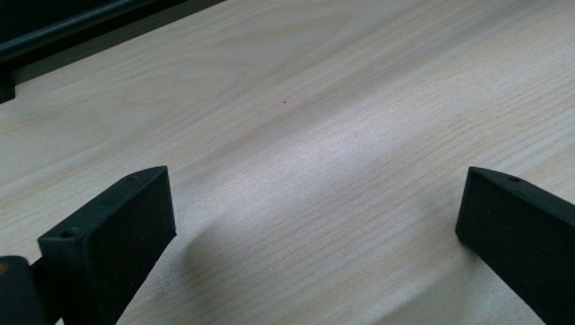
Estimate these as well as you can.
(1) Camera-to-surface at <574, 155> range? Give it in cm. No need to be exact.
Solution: 15 cm
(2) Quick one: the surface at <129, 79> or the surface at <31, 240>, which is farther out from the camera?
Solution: the surface at <129, 79>
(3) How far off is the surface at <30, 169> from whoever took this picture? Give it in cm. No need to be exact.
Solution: 17 cm
